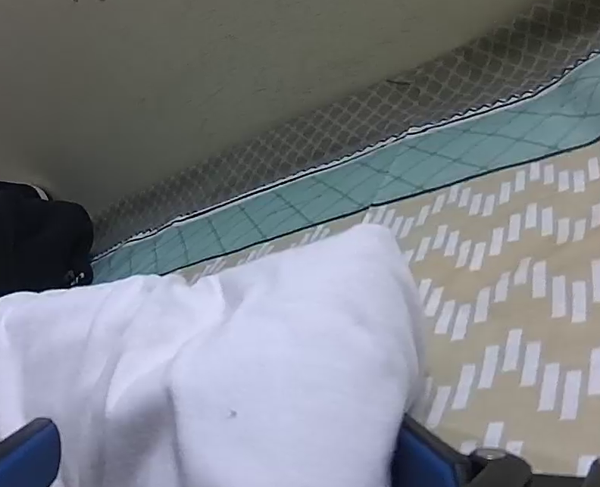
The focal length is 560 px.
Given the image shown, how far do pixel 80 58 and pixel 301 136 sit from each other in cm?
23.7

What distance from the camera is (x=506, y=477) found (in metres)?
0.083

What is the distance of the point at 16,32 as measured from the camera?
50.7 centimetres

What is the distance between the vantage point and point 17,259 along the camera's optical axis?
0.440 m

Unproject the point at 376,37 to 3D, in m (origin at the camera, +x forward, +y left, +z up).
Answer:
(0.390, -0.058, 0.150)

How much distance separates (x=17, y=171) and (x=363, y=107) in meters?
0.468

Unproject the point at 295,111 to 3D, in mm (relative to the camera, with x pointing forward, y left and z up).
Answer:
(458, 2, 109)

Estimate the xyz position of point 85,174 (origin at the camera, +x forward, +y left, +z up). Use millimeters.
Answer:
(612, 243, 83)

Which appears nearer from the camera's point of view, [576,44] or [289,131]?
[576,44]

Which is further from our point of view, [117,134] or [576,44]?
[117,134]

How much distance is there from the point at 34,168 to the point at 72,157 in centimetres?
7.8

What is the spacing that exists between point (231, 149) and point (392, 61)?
0.179 meters

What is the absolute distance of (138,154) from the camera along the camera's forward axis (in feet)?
1.841

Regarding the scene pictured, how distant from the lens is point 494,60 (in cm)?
35.6

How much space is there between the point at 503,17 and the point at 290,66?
0.170 meters

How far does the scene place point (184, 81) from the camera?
0.480 m

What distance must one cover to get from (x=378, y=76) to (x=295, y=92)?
0.237 ft

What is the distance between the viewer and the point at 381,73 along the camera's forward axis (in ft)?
1.334

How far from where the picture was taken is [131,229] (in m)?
0.630

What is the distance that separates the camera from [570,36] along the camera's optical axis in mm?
306
